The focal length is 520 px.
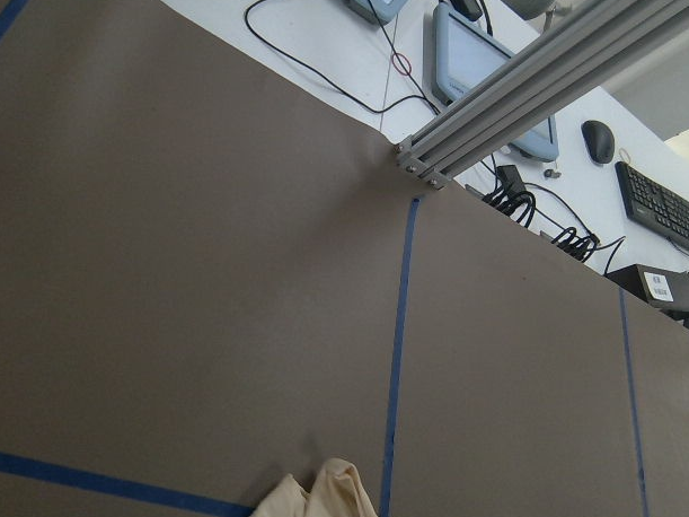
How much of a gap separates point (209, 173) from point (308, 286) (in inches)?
5.06

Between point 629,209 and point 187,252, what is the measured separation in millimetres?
1040

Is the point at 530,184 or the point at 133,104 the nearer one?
the point at 133,104

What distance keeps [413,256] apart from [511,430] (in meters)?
0.208

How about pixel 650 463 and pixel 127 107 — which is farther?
pixel 650 463

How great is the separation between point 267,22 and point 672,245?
1045mm

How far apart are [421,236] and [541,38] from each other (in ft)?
0.724

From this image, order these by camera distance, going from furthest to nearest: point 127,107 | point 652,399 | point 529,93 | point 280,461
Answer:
point 652,399
point 529,93
point 127,107
point 280,461

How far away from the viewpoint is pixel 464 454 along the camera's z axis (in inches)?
19.53

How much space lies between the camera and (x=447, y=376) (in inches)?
20.50

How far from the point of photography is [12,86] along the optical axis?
376mm

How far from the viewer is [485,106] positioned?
1.619 ft

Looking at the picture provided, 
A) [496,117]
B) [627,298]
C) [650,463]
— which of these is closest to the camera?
[496,117]

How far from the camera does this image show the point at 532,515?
1.710 feet

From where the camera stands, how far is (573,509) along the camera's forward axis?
1.833 feet

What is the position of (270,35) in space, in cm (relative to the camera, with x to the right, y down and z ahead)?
(-9.9, -29.7, 70.3)

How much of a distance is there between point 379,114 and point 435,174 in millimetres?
230

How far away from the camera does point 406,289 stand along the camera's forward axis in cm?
53.2

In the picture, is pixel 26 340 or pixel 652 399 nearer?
pixel 26 340

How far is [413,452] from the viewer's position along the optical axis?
0.463m

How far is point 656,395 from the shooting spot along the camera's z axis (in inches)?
29.14

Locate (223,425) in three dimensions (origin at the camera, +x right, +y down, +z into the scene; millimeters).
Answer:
(-87, 120, 375)

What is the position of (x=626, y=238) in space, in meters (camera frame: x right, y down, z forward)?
(0.585, -0.041, 1.094)
